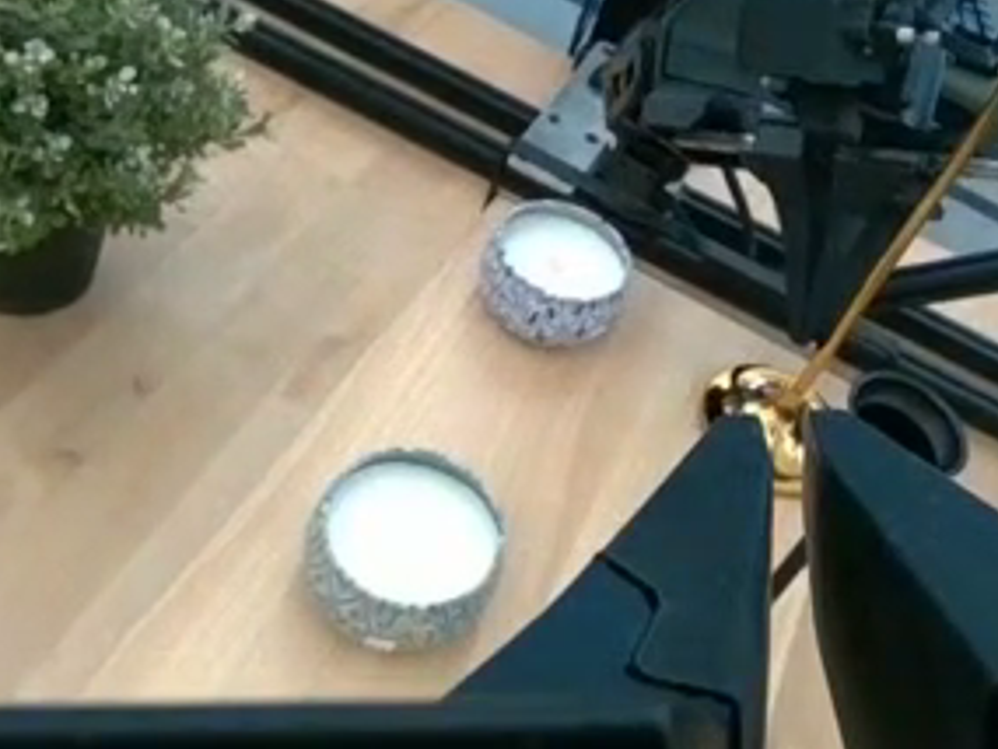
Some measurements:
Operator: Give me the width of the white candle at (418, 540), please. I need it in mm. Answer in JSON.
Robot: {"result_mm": 54}
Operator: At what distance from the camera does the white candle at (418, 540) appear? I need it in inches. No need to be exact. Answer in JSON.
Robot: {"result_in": 14}
